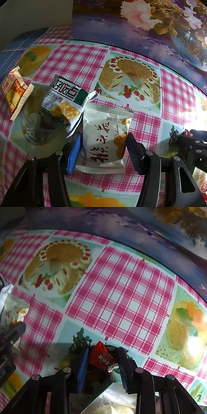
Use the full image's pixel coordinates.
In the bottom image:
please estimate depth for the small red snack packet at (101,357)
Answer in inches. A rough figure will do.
Looks like 4 inches.
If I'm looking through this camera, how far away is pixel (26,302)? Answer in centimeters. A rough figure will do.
It's about 12 centimeters away.
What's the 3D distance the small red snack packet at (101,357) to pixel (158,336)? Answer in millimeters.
That's roughly 80 millimeters.
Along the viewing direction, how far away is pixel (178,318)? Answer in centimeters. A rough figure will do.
It's 13 centimeters away.
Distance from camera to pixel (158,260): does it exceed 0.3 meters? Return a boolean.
false
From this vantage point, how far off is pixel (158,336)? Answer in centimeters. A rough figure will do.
Estimated at 13 centimeters.
